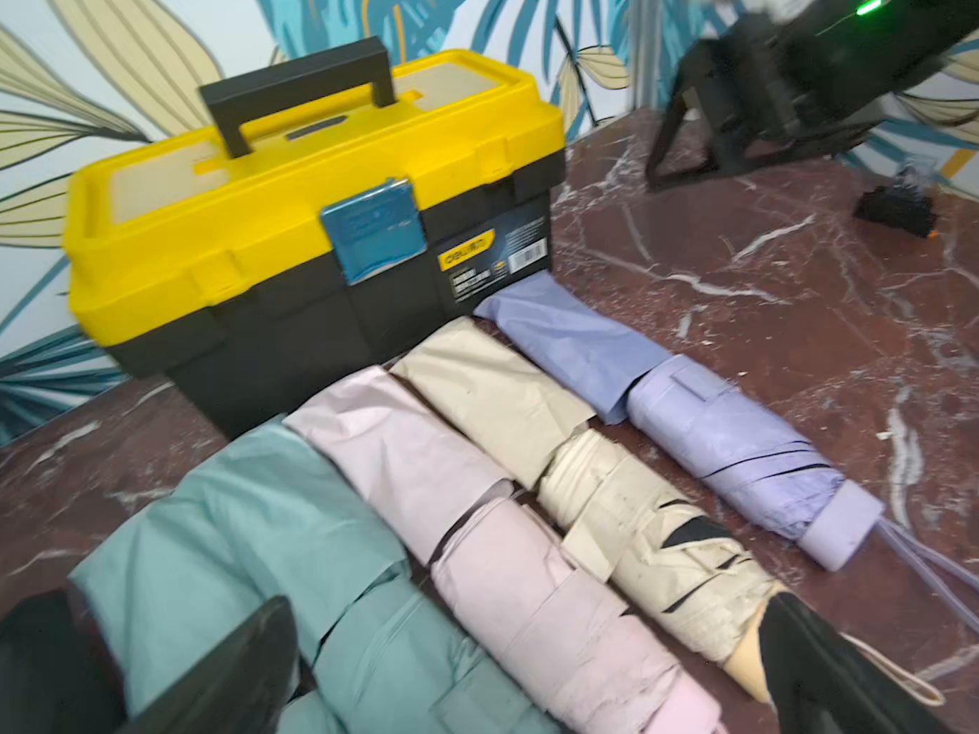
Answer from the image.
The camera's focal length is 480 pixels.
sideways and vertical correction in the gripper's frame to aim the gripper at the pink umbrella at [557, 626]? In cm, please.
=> 1 to the right, 14 down
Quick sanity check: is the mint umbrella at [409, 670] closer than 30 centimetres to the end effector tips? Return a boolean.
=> true
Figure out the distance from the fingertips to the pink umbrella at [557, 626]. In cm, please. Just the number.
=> 17
